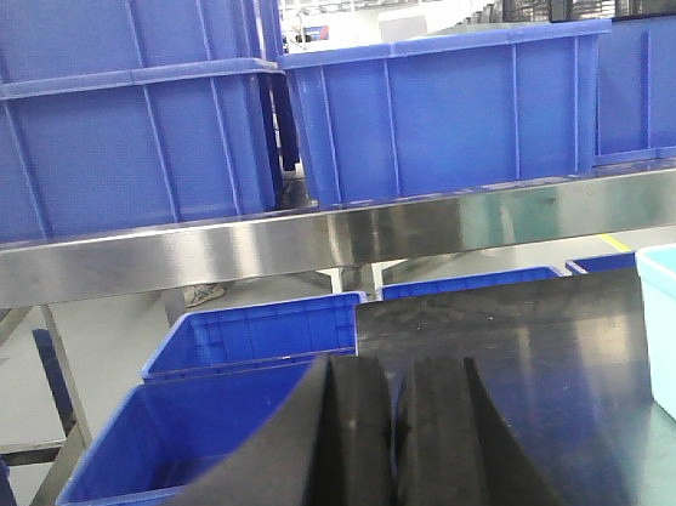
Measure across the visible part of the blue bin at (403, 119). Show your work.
True size: about 32.7 cm
Edges: (298, 132), (595, 96)
Apparent size = sqrt((595 - 298)^2 + (132 - 96)^2) = 299 px
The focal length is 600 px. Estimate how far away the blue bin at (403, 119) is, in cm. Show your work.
Depth = focal length * true size / apparent size = 600 * 32.7 / 299 = 65.6 cm
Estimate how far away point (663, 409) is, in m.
0.403
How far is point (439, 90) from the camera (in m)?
0.644
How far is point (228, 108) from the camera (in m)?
0.619
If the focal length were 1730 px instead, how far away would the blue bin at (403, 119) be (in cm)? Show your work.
Depth = focal length * true size / apparent size = 1730 * 32.7 / 299 = 189.2 cm
